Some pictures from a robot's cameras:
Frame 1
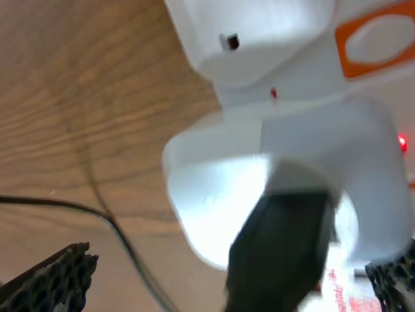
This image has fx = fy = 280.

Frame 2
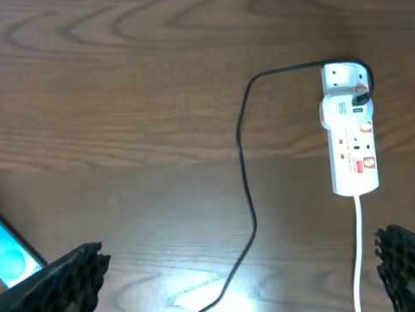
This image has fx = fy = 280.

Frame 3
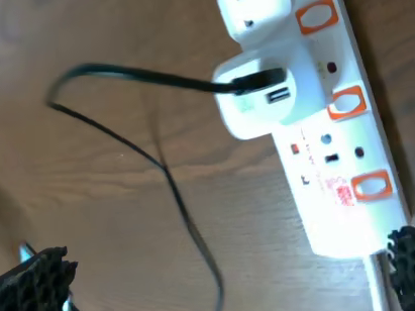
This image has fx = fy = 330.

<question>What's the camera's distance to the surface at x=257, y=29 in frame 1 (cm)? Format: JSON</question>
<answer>{"answer_cm": 8.1}</answer>
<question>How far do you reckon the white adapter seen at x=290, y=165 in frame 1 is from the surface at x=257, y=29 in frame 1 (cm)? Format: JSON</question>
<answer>{"answer_cm": 4.3}</answer>
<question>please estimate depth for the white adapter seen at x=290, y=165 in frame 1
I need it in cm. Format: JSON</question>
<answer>{"answer_cm": 6.3}</answer>
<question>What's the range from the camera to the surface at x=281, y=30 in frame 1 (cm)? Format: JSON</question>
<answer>{"answer_cm": 7.8}</answer>
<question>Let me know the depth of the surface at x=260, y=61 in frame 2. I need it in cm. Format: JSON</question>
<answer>{"answer_cm": 46.1}</answer>
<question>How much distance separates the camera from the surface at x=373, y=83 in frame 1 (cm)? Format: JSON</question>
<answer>{"answer_cm": 8.0}</answer>
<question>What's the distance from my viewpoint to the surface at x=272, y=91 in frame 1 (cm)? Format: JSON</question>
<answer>{"answer_cm": 9.1}</answer>
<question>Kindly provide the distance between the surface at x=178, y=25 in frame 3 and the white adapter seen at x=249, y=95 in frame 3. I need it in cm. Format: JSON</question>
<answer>{"answer_cm": 12.2}</answer>
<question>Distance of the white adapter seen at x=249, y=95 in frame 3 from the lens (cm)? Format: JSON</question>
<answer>{"answer_cm": 19.1}</answer>
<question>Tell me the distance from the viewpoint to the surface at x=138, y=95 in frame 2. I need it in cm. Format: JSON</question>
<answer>{"answer_cm": 49.1}</answer>
